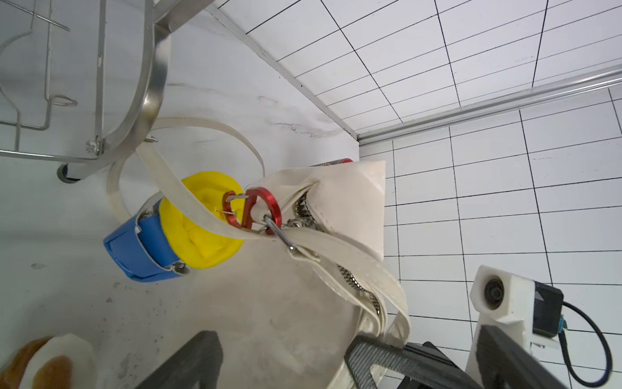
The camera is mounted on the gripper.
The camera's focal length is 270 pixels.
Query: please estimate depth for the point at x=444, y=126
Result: 69.4 cm.
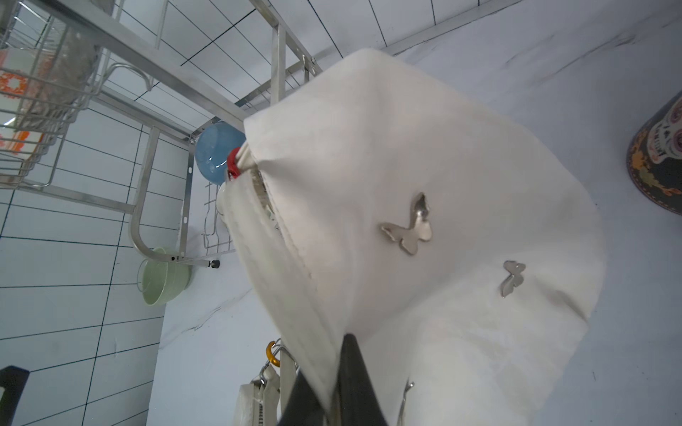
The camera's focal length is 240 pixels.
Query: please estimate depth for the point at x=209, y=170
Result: 42.8 cm.
